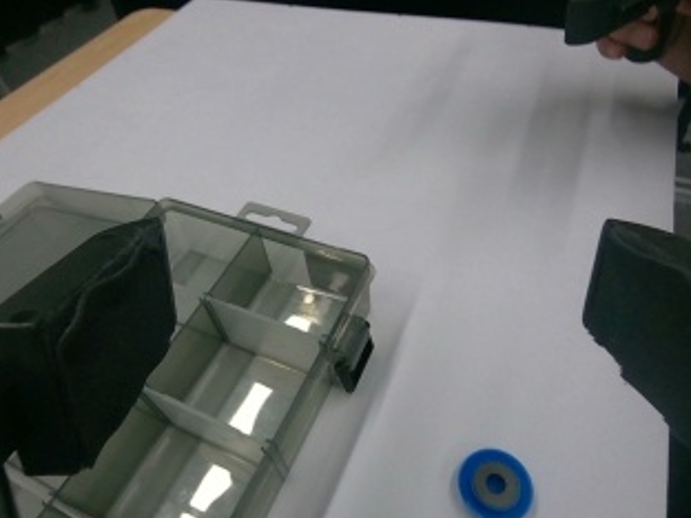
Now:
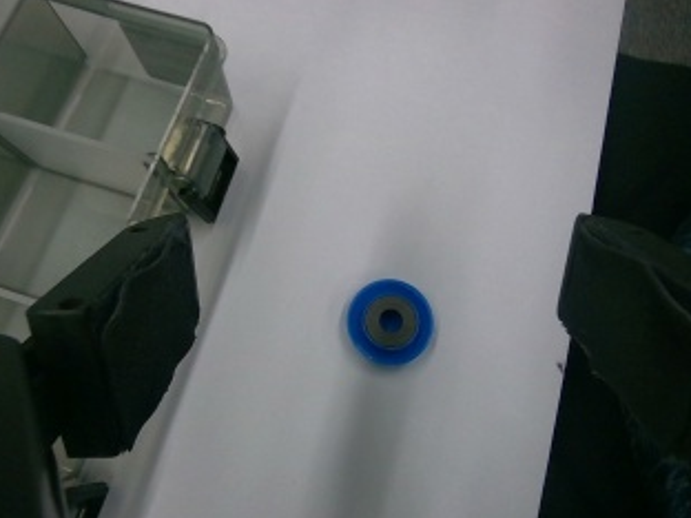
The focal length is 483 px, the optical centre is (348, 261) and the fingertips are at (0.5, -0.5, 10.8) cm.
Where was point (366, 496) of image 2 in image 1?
out of view
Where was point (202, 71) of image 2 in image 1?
[358, 286]
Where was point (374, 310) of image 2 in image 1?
[480, 474]
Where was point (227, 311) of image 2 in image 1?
[359, 464]
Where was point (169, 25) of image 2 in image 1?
[339, 255]
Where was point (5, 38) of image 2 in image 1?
[235, 261]
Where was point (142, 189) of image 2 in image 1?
[312, 363]
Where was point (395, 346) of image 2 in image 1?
[500, 507]
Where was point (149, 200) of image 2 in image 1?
[317, 368]
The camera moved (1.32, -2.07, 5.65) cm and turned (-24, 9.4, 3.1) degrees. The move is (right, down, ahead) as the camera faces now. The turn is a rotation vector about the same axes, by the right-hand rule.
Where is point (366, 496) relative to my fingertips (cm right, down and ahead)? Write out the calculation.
Same point in image 1: out of view, so can't triangulate
Depth by eye ~ 15.5 cm
Right of the camera = (x - centre x) * depth / focal length = (366 - 348) * 15.5 / 483 = 0.6 cm
Down from the camera = (y - centre y) * depth / focal length = (496 - 261) * 15.5 / 483 = 7.5 cm
From the fingertips = (right, down, depth) - fingertips = (0.6, 7.5, 15.5) - (0.5, -0.5, 10.8) = (0.1, 8.0, 4.7) cm
Between the fingers? no
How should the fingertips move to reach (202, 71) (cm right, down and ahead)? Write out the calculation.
Same point in image 1: (358, 286)
Lens distortion: small
With the camera's turn undone = (358, 286) rotated by (24, -9.4, -3.1) degrees = (271, 76)
Disparity in x = 271 - 202 = 69 px
Pixels from centre = 271 - 348 = -77 px
Depth = (focal length * move right - pixels from centre * move ahead) / disparity = (483 * 1.32 - (-77) * 5.65) / 69 = (637.56 - (-435.05)) / 69 = 1072.61 / 69 = 15.5 cm
Right of the camera = (x - centre x) * depth / focal length = (202 - 348) * 15.5 / 483 = -4.7 cm
Down from the camera = (y - centre y) * depth / focal length = (71 - 261) * 15.5 / 483 = -6.1 cm
From the fingertips = (right, down, depth) - fingertips = (-4.7, -6.1, 15.5) - (0.5, -0.5, 10.8) = (-5.2, -5.6, 4.7) cm
Between the fingers? no
